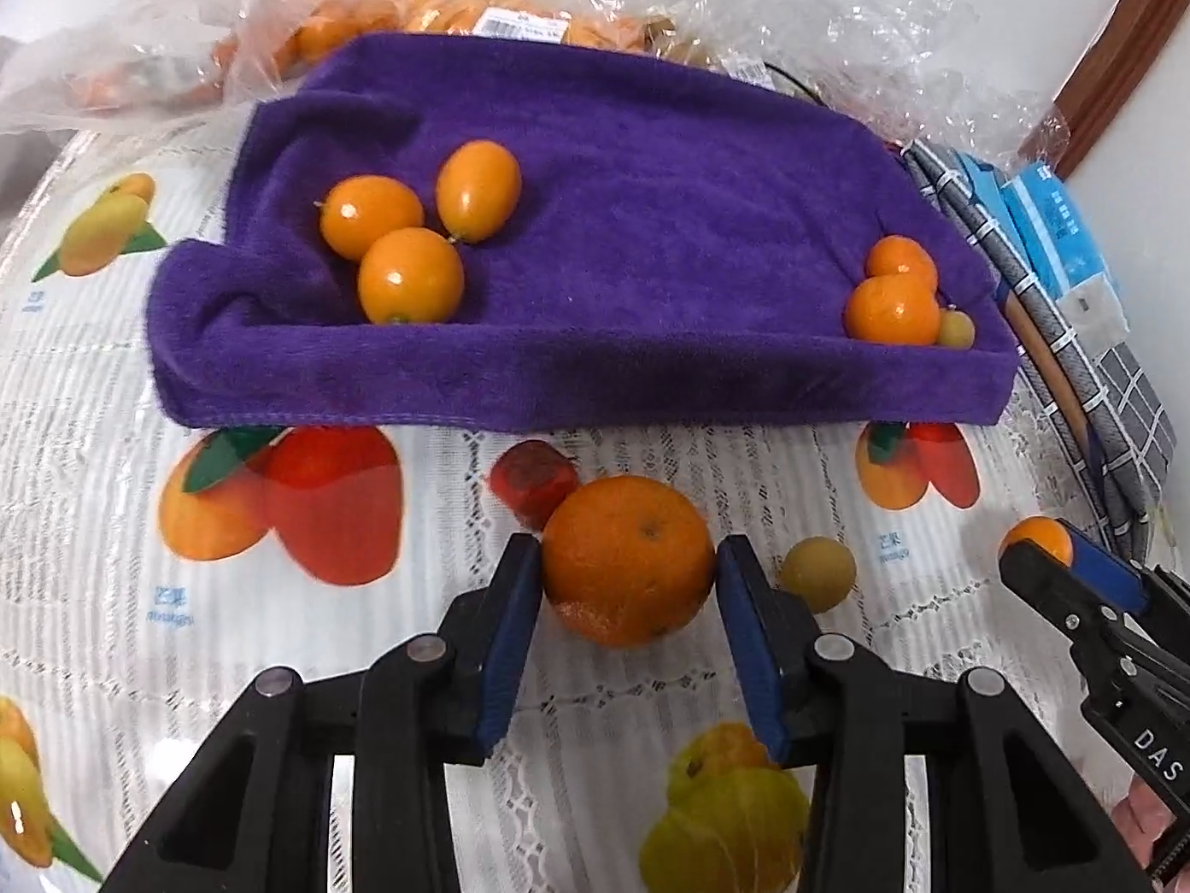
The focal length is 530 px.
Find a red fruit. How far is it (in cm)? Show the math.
Location: (534, 480)
Opposite edges: (508, 509), (555, 450)
Apparent size = √((555 − 508)² + (509 − 450)²) = 75 px
True size ≈ 2.0 cm
Depth = focal length × true size ÷ apparent size = 530 × 2.0 ÷ 75 = 14.1 cm
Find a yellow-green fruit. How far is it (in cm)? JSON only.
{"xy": [817, 575], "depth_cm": 14.4}
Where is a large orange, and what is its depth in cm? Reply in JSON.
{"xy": [627, 561], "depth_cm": 10.8}
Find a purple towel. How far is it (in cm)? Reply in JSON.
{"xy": [636, 182], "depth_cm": 23.0}
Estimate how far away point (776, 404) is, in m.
0.18
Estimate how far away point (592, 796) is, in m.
0.11
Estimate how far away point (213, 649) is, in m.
0.10
